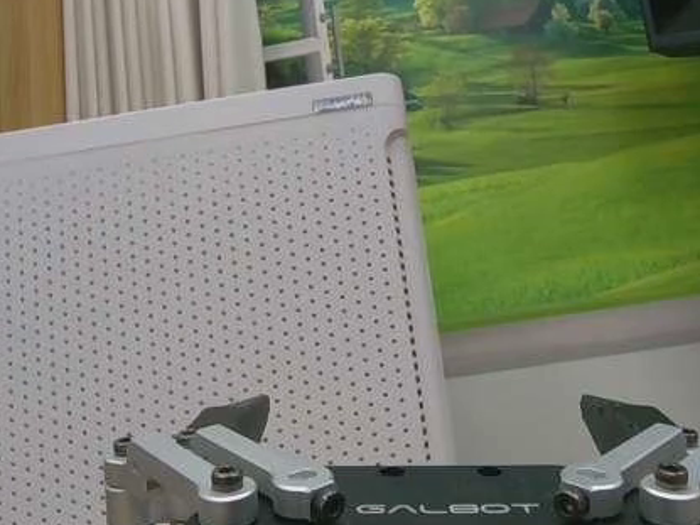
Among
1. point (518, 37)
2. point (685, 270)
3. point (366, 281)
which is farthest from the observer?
point (518, 37)

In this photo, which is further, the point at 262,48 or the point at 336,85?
the point at 262,48

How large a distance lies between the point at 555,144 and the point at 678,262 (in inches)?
12.48

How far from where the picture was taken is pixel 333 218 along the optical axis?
75.5 centimetres

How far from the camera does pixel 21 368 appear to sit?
2.560ft

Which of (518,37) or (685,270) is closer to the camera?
(685,270)

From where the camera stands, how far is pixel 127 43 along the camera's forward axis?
1.25 m

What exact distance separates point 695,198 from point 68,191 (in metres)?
1.05

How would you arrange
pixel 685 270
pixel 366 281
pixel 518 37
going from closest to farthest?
pixel 366 281
pixel 685 270
pixel 518 37

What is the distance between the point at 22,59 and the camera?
3.703 ft

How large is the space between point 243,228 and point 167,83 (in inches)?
22.68

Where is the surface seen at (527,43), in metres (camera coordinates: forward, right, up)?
(1.294, 0.352, 0.436)

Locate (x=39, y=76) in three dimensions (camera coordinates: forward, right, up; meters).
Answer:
(1.167, -0.531, 0.319)

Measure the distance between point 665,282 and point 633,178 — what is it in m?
0.20

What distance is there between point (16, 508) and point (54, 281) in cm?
25.4

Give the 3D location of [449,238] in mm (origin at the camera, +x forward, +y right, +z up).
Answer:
(1258, 190, 45)

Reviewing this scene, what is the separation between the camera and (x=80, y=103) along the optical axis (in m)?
1.23

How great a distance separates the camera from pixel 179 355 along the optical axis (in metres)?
0.76

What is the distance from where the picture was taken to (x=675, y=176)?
1211 mm

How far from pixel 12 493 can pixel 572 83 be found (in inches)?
44.49

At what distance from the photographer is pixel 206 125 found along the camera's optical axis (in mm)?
794

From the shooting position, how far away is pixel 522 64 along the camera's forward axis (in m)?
1.29

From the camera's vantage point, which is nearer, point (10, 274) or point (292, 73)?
point (10, 274)
